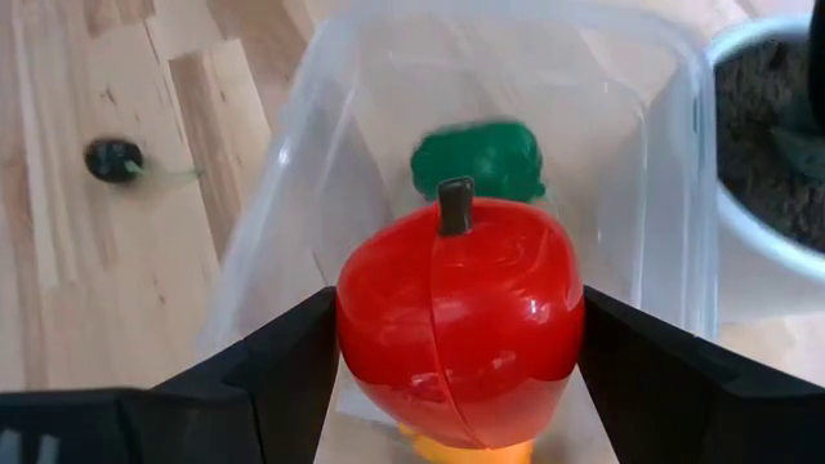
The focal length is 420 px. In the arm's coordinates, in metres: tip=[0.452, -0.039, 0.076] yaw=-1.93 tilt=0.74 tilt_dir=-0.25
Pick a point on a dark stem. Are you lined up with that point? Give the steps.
Dark stem: pixel (455, 208)
Spot straight below the gripper: (461, 303)
Offset right in the picture ≈ 0.000 m
Offset up in the picture ≈ 0.014 m
Picture right, in the arm's axes = (cos(yaw), sin(yaw)) = (cos(-1.93), sin(-1.93)) = (-0.352, -0.936)
Picture up, in the arm's axes = (-sin(yaw), cos(yaw)) = (0.936, -0.352)
Move = offset right * picture right + offset up * picture up = 0.000 * (-0.352, -0.936) + 0.014 * (0.936, -0.352) = (0.013, -0.005) m
Target = tip + move = (0.452, -0.039) + (0.013, -0.005) = (0.465, -0.044) m
Distance to move = sqrt(0.013^2 + (-0.005)^2) = 0.014 m
Lined up (within 0.02 m)? 0.014 < 0.02, so yes
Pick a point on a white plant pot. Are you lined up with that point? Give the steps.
White plant pot: pixel (761, 193)
Spot straight below the gripper: (461, 303)
Offset right in the picture ≈ 0.091 m
Offset up in the picture ≈ 0.034 m
Picture right, in the arm's axes = (cos(yaw), sin(yaw)) = (cos(-1.93), sin(-1.93)) = (-0.352, -0.936)
Picture up, in the arm's axes = (-sin(yaw), cos(yaw)) = (0.936, -0.352)
Move = offset right * picture right + offset up * picture up = 0.091 * (-0.352, -0.936) + 0.034 * (0.936, -0.352) = (0.000, -0.097) m
Target = tip + move = (0.452, -0.039) + (0.000, -0.097) = (0.452, -0.136) m
Distance to move = sqrt(0.000^2 + (-0.097)^2) = 0.097 m
Lined up (within 0.02 m)? 0.097 >= 0.02, so no
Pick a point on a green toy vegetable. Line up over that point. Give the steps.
Green toy vegetable: pixel (477, 157)
Spot straight below the gripper: (461, 303)
Offset right in the picture ≈ 0.008 m
Offset up in the picture ≈ 0.066 m
Picture right, in the arm's axes = (cos(yaw), sin(yaw)) = (cos(-1.93), sin(-1.93)) = (-0.352, -0.936)
Picture up, in the arm's axes = (-sin(yaw), cos(yaw)) = (0.936, -0.352)
Move = offset right * picture right + offset up * picture up = 0.008 * (-0.352, -0.936) + 0.066 * (0.936, -0.352) = (0.059, -0.031) m
Target = tip + move = (0.452, -0.039) + (0.059, -0.031) = (0.511, -0.070) m
Distance to move = sqrt(0.059^2 + (-0.031)^2) = 0.067 m
Lined up before the move (within 0.02 m)? 0.067 >= 0.02, so no
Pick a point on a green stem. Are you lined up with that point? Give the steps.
Green stem: pixel (115, 157)
Spot straight below the gripper: (461, 303)
Offset right in the picture ≈ -0.168 m
Offset up in the picture ≈ 0.087 m
Picture right, in the arm's axes = (cos(yaw), sin(yaw)) = (cos(-1.93), sin(-1.93)) = (-0.352, -0.936)
Picture up, in the arm's axes = (-sin(yaw), cos(yaw)) = (0.936, -0.352)
Move = offset right * picture right + offset up * picture up = -0.168 * (-0.352, -0.936) + 0.087 * (0.936, -0.352) = (0.141, 0.127) m
Target = tip + move = (0.452, -0.039) + (0.141, 0.127) = (0.593, 0.088) m
Distance to move = sqrt(0.141^2 + 0.127^2) = 0.190 m
Lined up (within 0.02 m)? 0.190 >= 0.02, so no
